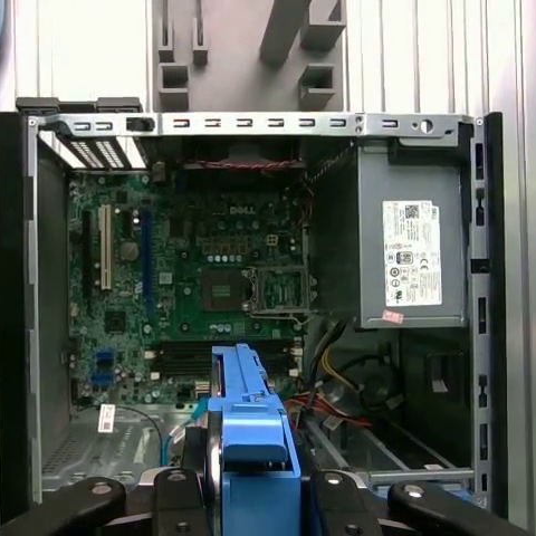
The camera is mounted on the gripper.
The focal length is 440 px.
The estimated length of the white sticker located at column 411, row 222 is 3 inches.
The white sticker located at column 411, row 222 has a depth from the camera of 13 inches.
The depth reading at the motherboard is 18 inches.
